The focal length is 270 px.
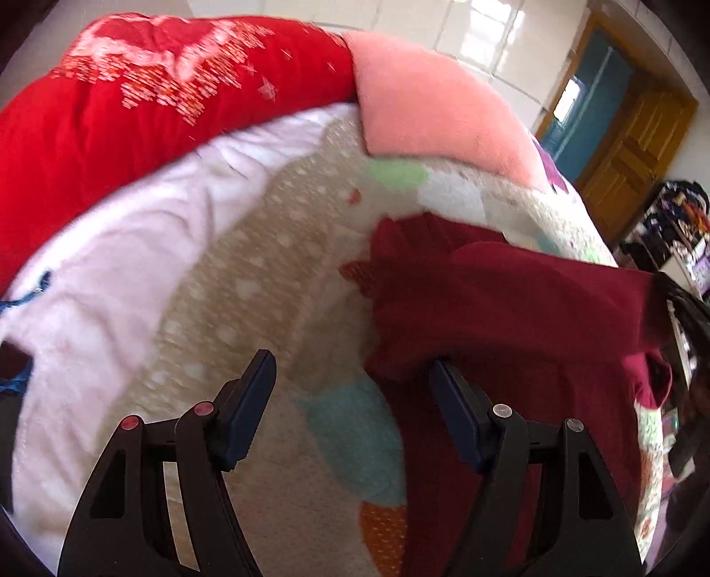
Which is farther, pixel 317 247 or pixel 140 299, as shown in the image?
pixel 317 247

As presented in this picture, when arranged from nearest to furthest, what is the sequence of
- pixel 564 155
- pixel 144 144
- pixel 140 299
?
pixel 140 299 < pixel 144 144 < pixel 564 155

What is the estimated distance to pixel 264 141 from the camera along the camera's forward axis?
337 mm

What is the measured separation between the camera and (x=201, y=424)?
6.4 cm

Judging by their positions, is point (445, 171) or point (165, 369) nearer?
point (165, 369)

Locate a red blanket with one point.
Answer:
(147, 107)

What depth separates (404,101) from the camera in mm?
317

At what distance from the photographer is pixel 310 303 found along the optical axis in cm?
19.3

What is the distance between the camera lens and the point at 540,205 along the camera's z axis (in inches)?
16.28

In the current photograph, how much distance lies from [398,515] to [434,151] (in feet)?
1.38

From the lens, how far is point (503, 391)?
0.14 metres

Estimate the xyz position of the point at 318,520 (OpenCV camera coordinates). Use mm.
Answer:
(-17, 123, 108)

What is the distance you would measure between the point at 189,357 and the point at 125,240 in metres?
0.15

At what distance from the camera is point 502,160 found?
38.5 centimetres

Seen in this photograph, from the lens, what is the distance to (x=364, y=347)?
0.18 metres

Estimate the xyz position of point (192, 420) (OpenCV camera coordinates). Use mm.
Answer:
(-47, 38, 65)

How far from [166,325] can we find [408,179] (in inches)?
12.23

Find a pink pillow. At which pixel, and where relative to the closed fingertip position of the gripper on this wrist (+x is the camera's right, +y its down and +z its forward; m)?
[426, 111], offset (0.107, -0.289, 0.186)

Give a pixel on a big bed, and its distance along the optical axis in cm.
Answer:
[249, 284], 18.6 cm

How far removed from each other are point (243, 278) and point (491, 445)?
0.589 feet
